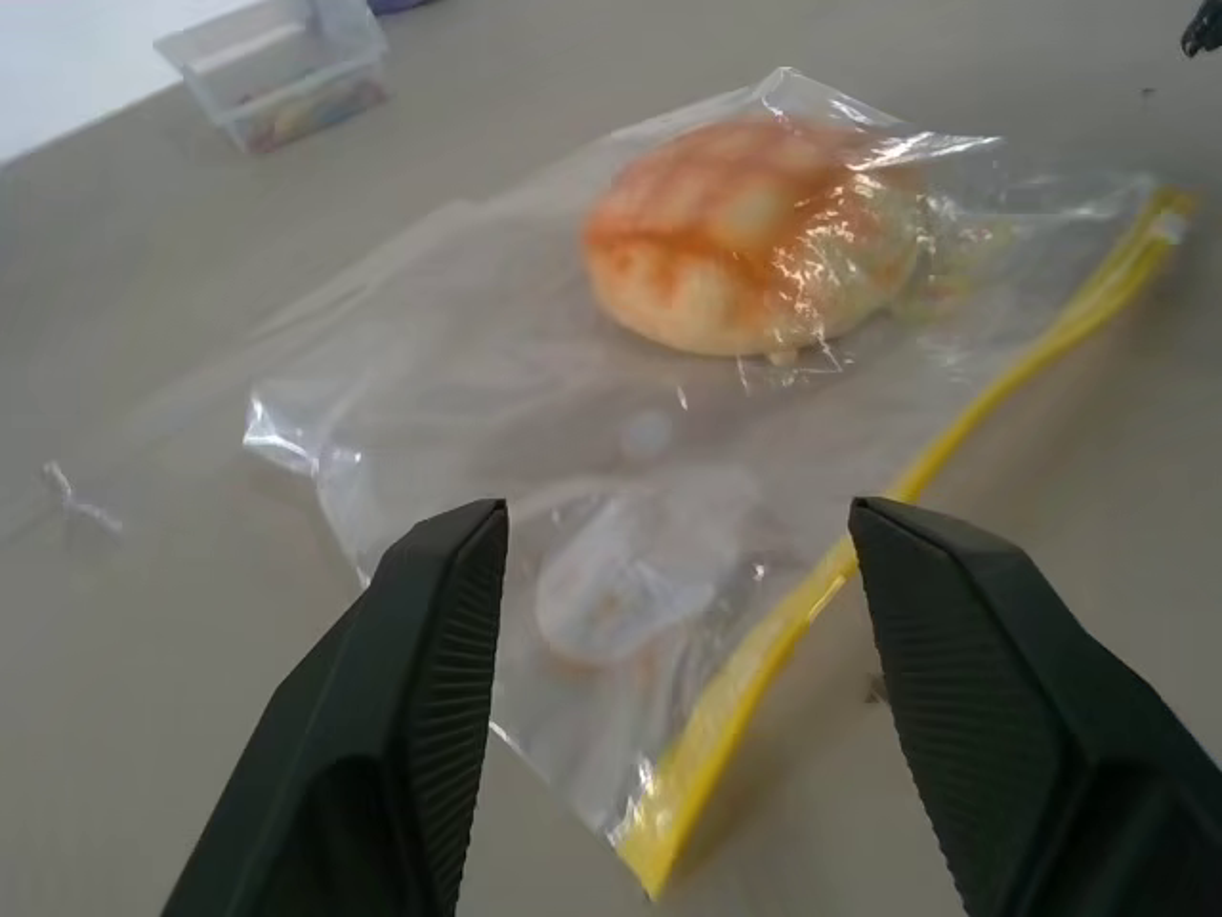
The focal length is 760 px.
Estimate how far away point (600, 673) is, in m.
0.14
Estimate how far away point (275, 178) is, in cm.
37.6
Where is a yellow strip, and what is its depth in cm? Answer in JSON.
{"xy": [663, 820], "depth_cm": 11.8}
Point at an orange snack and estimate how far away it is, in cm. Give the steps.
Position in the image: (753, 237)
Edge pixels: (585, 239), (921, 239)
Size in pixels = 921 − 585 = 336 px
Physical size ≈ 9.3 cm
Distance from the camera = focal length × physical size / size in pixels = 760 × 9.3 / 336 = 21.0 cm
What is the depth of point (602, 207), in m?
0.22
